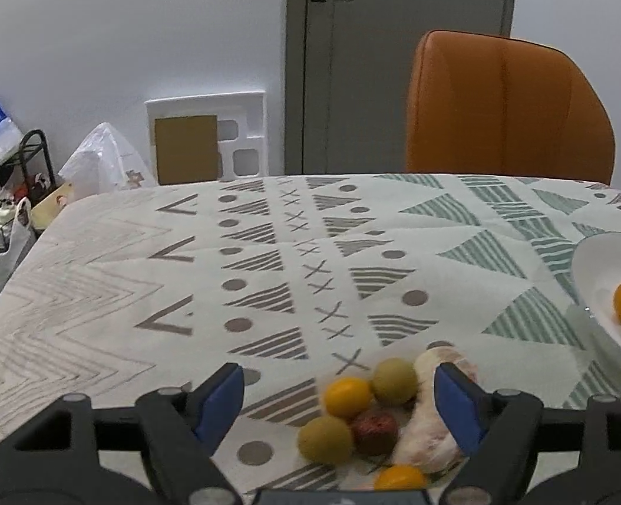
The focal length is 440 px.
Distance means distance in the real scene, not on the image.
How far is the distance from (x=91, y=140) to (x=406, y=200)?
135.5 centimetres

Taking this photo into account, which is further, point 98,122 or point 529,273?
point 98,122

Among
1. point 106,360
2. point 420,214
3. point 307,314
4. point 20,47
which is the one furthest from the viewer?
point 20,47

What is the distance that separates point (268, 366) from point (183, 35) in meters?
1.50

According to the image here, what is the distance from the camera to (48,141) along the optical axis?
1534mm

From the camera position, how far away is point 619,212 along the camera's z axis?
43.1 cm

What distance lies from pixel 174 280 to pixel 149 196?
0.16 meters

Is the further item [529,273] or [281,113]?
[281,113]

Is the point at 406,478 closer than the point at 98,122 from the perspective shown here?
Yes

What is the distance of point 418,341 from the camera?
0.28 m

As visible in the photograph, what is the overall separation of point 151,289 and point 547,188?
0.46 meters

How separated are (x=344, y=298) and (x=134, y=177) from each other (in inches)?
52.91

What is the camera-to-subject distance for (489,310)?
11.59 inches

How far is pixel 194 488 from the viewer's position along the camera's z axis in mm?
62

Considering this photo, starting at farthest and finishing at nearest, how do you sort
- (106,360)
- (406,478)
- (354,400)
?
(106,360) > (354,400) > (406,478)

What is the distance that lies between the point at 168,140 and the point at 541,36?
1.44 metres

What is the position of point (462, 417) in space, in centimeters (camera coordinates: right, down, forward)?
(4.2, 4.6, 11.1)

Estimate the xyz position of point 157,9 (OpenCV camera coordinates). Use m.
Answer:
(-0.564, -0.876, 1.340)

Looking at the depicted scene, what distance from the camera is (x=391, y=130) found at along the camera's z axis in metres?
1.68

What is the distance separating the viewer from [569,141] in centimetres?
73.4

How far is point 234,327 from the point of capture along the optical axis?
0.28 metres

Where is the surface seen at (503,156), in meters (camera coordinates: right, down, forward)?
(0.363, -0.185, 0.761)

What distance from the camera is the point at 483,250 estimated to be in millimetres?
360
